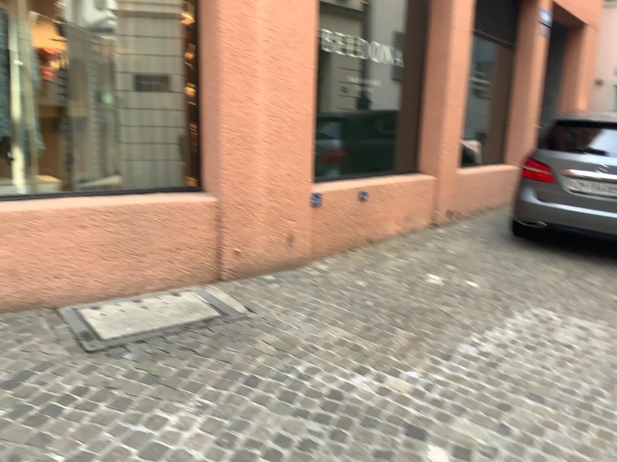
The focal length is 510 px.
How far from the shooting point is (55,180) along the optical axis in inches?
144

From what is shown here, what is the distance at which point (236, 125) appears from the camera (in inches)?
147

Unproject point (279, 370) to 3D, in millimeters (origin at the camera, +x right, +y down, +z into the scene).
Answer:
(-124, 725, 2656)

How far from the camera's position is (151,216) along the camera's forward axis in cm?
353

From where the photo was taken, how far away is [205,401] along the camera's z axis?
231cm

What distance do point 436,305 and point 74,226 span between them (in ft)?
8.44

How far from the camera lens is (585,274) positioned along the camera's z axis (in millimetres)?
4934

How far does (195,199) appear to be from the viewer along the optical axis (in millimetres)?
3729

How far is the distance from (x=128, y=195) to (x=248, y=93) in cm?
116

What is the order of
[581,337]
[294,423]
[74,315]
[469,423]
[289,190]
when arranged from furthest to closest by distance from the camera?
1. [289,190]
2. [581,337]
3. [74,315]
4. [469,423]
5. [294,423]

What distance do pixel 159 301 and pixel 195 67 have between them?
1805 mm

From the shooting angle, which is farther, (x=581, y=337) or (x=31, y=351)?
(x=581, y=337)

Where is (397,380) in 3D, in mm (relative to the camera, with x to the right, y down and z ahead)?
(500, 791, 2713)

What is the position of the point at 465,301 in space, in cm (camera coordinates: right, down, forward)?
(125, 54, 396)

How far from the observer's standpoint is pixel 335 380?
104 inches

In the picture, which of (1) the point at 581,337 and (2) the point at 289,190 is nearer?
(1) the point at 581,337

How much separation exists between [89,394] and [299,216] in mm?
2329

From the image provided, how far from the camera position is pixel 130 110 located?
3775 mm

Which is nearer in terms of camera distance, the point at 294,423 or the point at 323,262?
the point at 294,423

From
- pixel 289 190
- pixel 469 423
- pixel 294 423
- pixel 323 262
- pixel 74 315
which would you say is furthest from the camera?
pixel 323 262

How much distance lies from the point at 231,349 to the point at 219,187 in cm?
146

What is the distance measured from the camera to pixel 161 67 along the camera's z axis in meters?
3.84

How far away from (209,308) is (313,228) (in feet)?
4.47
